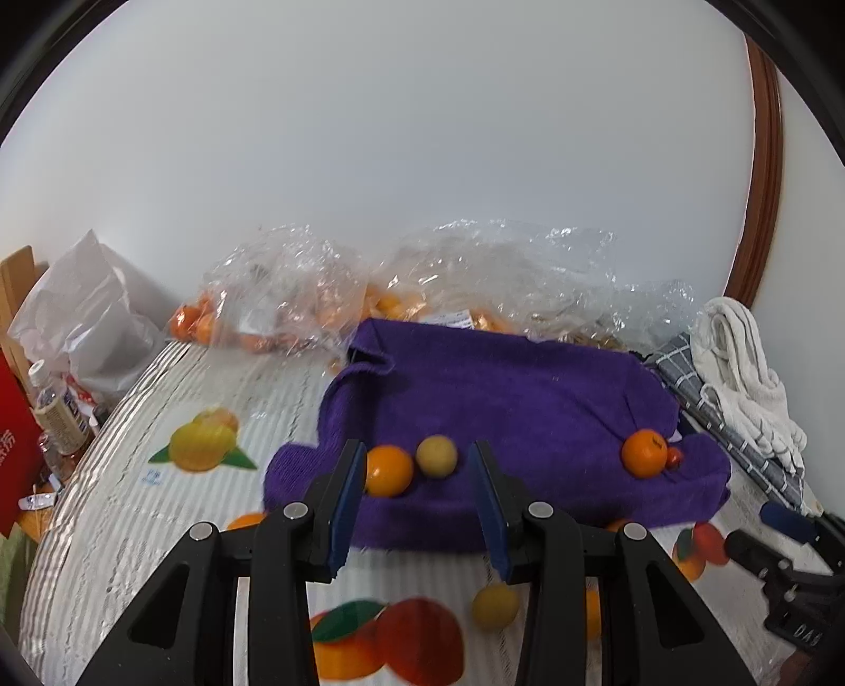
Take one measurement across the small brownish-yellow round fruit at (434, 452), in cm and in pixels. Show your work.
Real size ≈ 2.8 cm
Endpoints: (427, 437), (447, 476)
Size in the image = √((447 - 427)² + (476 - 437)²) = 44 px
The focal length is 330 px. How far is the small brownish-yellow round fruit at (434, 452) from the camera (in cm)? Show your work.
Depth = focal length · real size / size in the image = 330 · 2.8 / 44 = 21.0 cm
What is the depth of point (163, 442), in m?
0.18
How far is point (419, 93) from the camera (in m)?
0.28
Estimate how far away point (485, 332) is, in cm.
32.5
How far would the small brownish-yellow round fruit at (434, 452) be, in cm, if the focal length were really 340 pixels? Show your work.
Depth = focal length · real size / size in the image = 340 · 2.8 / 44 = 21.6 cm
